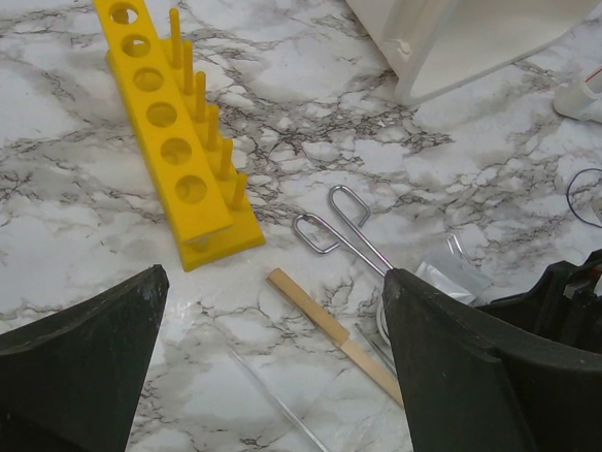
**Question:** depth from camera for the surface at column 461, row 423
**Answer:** 3.3 in

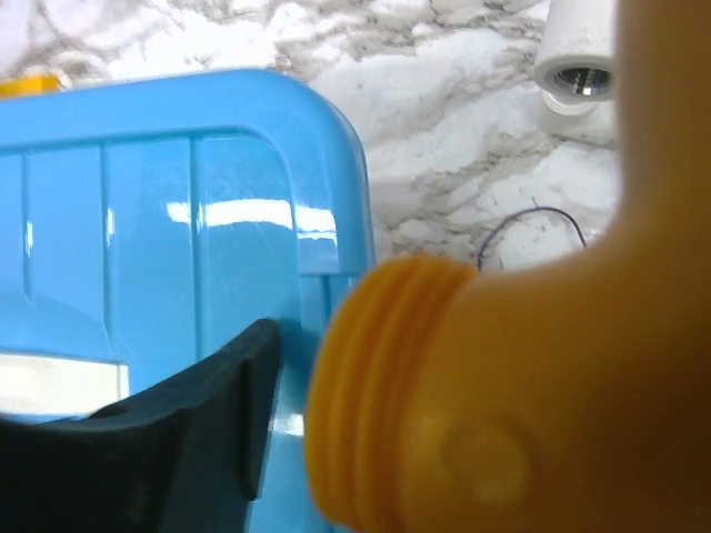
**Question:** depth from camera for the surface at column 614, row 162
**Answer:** 11.2 in

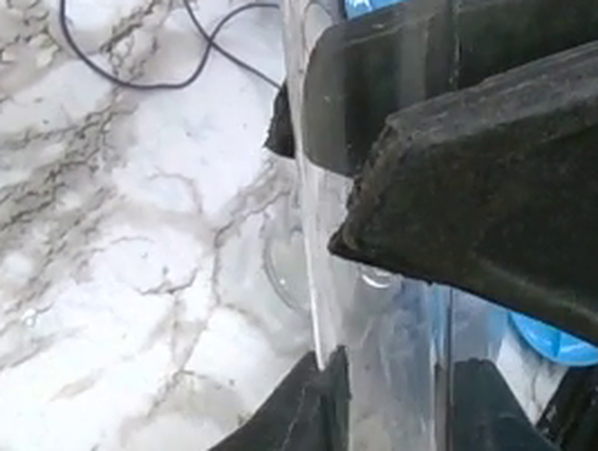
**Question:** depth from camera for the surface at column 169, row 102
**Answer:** 17.9 in

